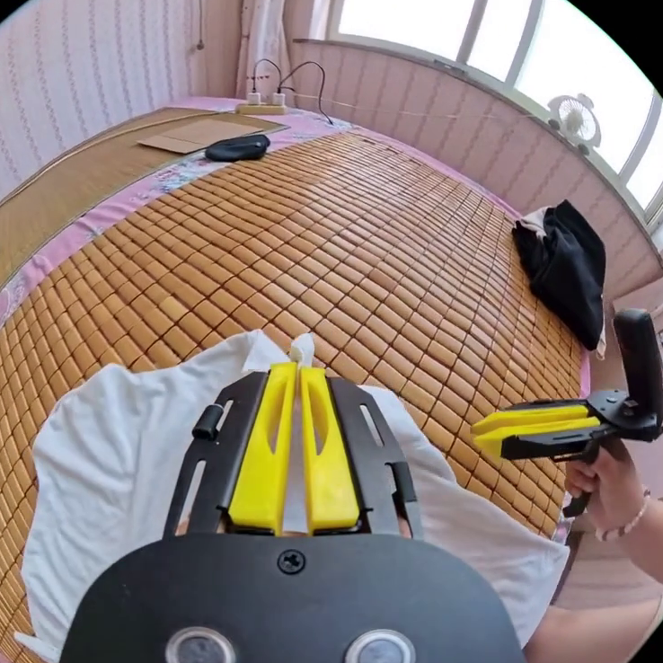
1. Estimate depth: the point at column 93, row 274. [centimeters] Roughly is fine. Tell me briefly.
24 cm or so.
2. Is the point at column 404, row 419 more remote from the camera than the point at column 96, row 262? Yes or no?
No
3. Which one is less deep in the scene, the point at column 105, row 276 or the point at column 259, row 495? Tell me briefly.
The point at column 259, row 495 is the nearer one.
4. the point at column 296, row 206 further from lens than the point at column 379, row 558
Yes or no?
Yes
